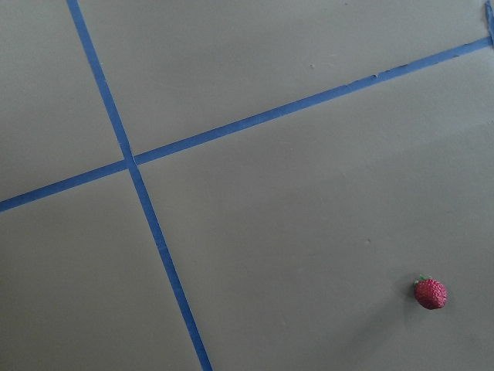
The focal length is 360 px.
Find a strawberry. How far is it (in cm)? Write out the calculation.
Pixel: (431, 294)
Edges: (423, 306), (435, 281)
Apparent span = √((435 − 423)² + (306 − 281)²) = 28 px
True span ≈ 2.9 cm
Distance = focal length × true span / apparent span = 360 × 2.9 / 28 = 37.3 cm
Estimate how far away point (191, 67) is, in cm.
36.1
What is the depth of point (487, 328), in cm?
39.1
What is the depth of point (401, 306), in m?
0.39
